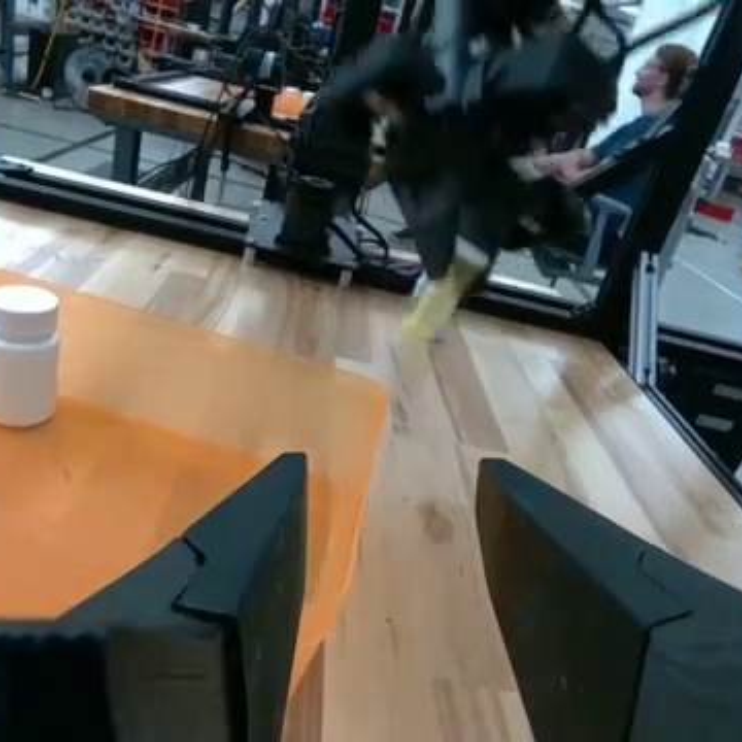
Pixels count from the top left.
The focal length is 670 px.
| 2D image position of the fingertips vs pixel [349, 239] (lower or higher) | lower |
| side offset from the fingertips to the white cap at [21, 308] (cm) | 18 left |
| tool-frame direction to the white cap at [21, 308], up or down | down |
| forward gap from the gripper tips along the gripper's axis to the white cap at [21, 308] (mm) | 244 |
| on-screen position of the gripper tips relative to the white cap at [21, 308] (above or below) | below |
